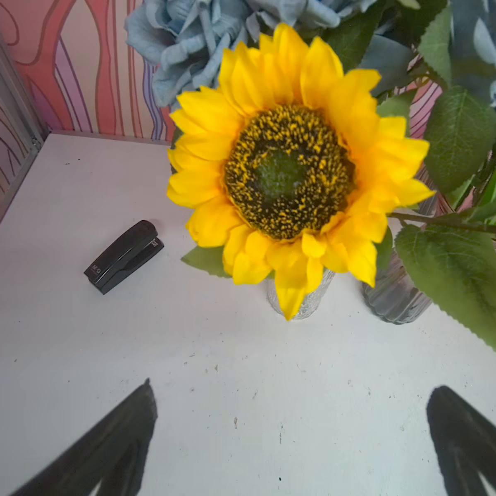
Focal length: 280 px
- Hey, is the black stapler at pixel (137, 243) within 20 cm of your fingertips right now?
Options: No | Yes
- No
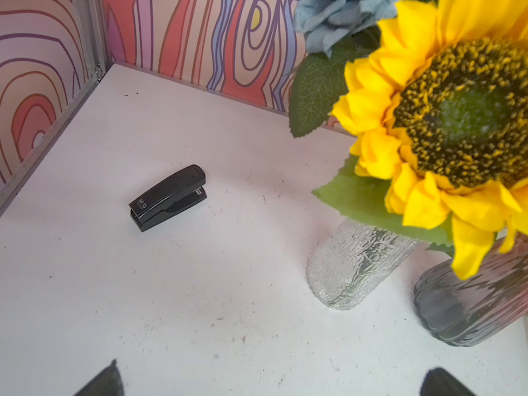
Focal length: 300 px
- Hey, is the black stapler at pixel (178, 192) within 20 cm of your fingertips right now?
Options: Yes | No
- No
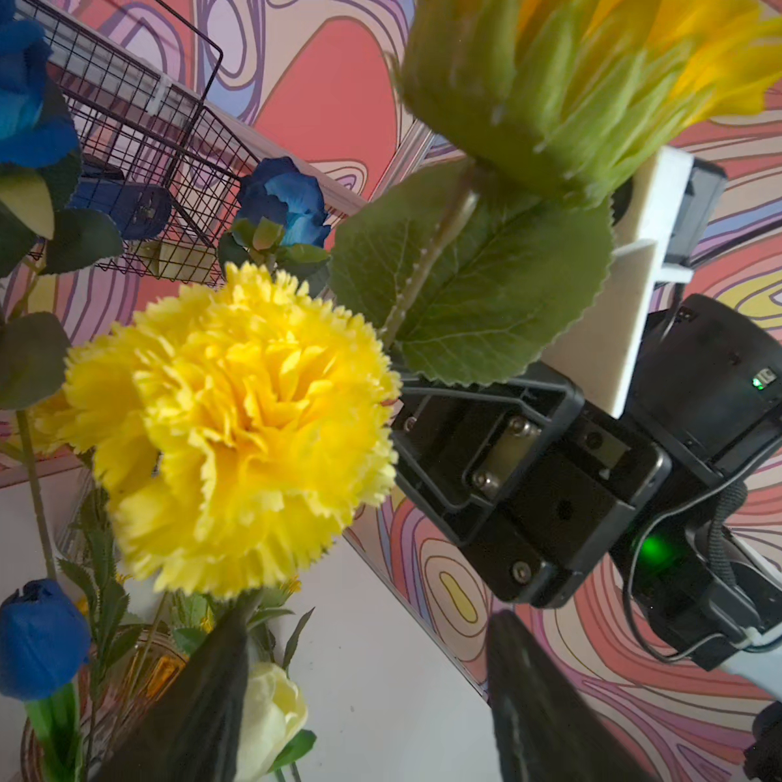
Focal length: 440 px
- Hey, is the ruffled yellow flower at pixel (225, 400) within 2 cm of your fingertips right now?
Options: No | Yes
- No
